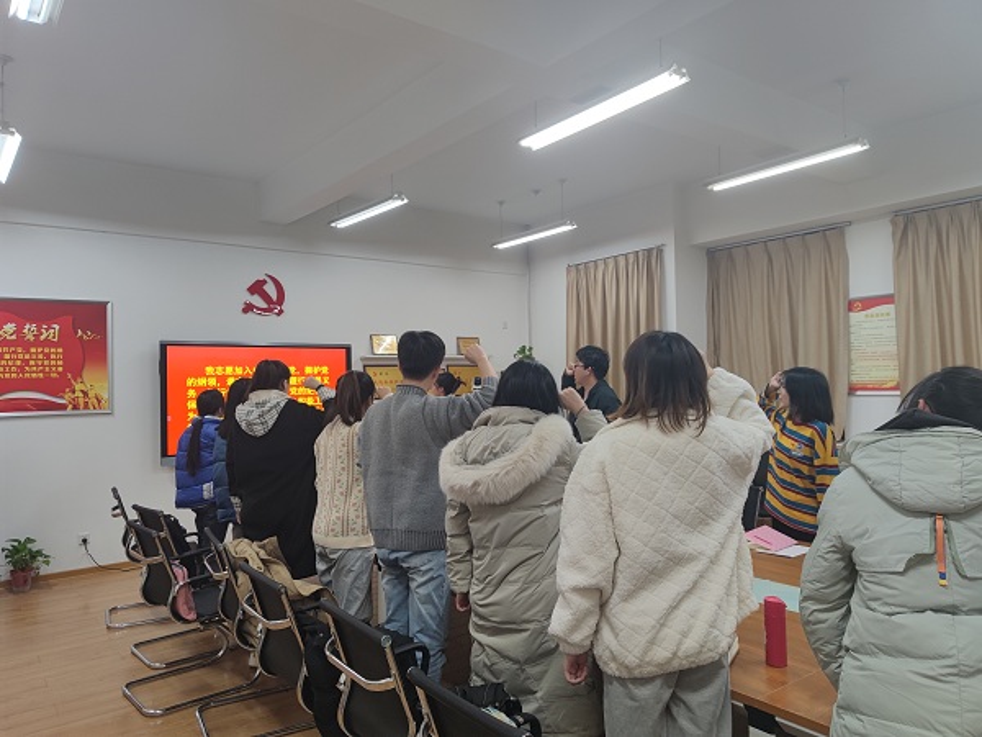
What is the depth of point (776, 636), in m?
1.941
